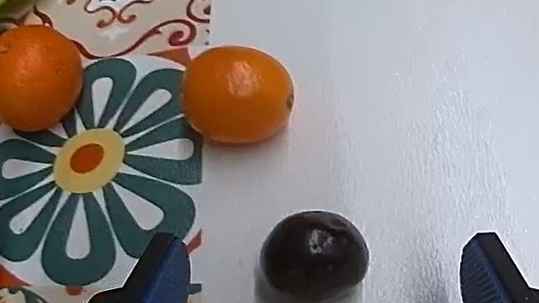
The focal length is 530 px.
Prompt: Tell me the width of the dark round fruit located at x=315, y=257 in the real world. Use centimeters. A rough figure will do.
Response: 3

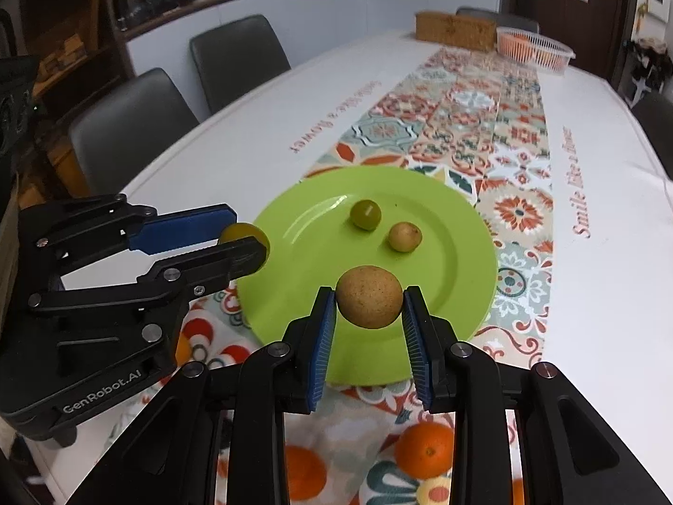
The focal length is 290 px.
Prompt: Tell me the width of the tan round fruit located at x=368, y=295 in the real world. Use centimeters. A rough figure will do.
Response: 3

